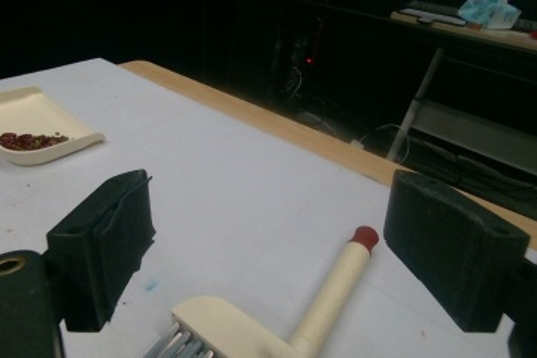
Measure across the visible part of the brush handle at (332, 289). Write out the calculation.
True size ~ 2.0 cm
Opposite edges: (322, 284), (347, 297)
Apparent size = sqrt((347 - 322)**2 + (297 - 284)**2) = 28 px
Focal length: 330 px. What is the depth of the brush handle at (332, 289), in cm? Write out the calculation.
Depth = focal length * true size / apparent size = 330 * 2.0 / 28 = 23.6 cm
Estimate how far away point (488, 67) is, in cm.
129.8
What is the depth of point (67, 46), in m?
1.030
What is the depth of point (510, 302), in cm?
6.4
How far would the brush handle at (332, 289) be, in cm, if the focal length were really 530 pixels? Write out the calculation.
Depth = focal length * true size / apparent size = 530 * 2.0 / 28 = 37.9 cm
